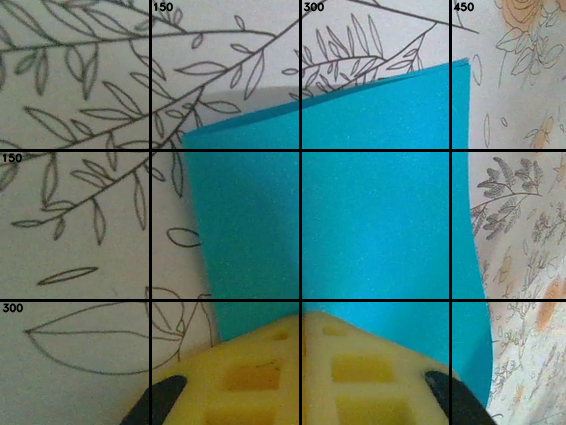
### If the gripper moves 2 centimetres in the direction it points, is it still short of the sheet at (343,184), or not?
no

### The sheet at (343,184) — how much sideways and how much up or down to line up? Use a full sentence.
The in-plane displacement between the gripper axis and the sheet at (343,184) amounts to 0.9 centimetres right and 3.6 centimetres up.

